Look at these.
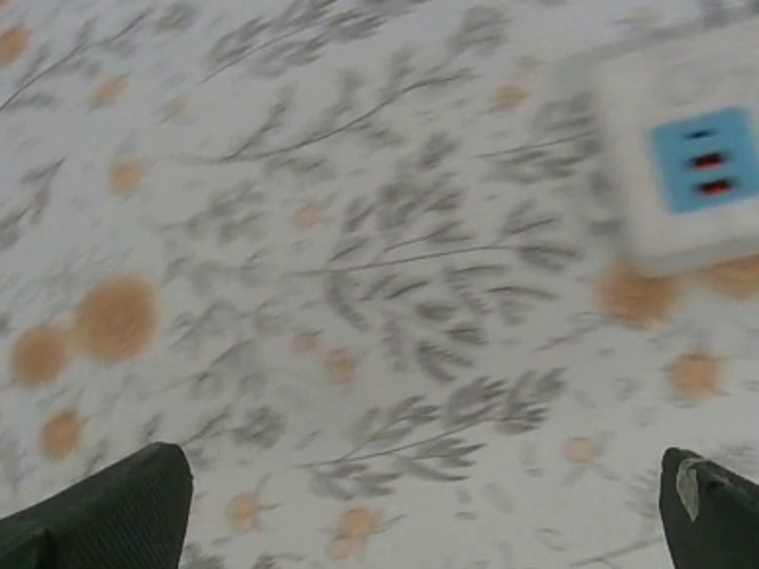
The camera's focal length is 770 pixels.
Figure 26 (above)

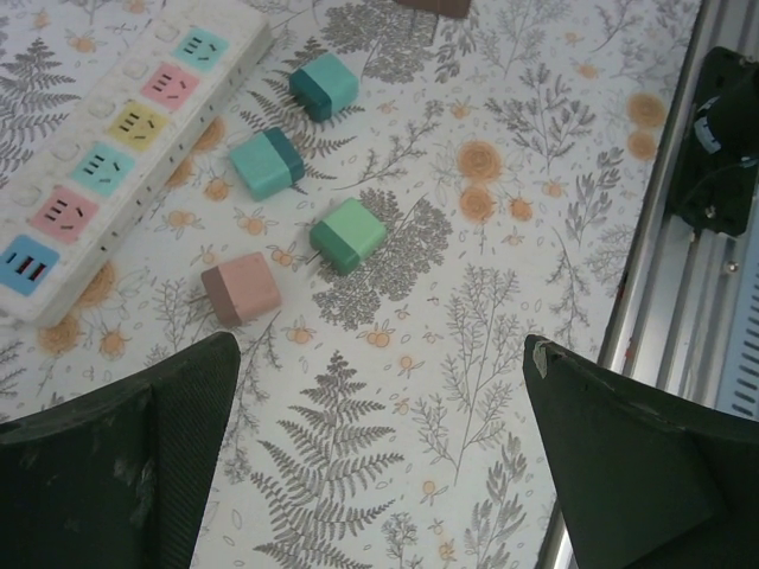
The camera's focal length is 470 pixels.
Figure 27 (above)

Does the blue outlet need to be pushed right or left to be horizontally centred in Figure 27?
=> Right
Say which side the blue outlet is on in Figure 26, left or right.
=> Right
